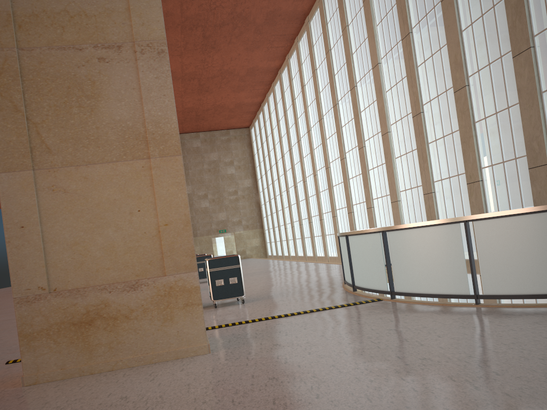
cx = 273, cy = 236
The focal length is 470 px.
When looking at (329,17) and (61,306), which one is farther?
(329,17)

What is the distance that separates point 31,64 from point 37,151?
1.49m

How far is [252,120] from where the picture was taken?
197ft

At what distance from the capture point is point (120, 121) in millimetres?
8199

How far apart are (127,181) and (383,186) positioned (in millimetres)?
19259

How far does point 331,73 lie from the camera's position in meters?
30.4

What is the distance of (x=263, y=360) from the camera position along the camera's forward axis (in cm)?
729

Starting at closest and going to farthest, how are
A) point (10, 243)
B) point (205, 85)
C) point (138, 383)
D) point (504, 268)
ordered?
1. point (138, 383)
2. point (10, 243)
3. point (504, 268)
4. point (205, 85)

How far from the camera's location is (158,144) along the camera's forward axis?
8275mm

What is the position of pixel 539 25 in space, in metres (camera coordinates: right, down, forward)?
(7.72, -6.11, 13.74)

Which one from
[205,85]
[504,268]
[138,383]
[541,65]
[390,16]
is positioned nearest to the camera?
[138,383]

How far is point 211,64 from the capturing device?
131 ft

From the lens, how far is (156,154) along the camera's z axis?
8257 mm

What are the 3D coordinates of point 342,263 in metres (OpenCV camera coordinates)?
(2.34, 0.93, 15.99)

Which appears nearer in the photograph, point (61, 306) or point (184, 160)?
point (61, 306)

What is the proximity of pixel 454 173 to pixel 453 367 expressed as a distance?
578 inches

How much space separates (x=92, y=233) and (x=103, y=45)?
3.26 m

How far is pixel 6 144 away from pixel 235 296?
822 centimetres

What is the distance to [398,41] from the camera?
21839 millimetres

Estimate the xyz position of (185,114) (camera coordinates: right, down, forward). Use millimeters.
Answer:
(-9917, -13716, 53348)

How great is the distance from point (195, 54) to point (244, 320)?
31.3 metres

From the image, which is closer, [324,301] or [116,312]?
[116,312]

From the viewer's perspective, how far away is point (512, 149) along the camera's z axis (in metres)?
15.5
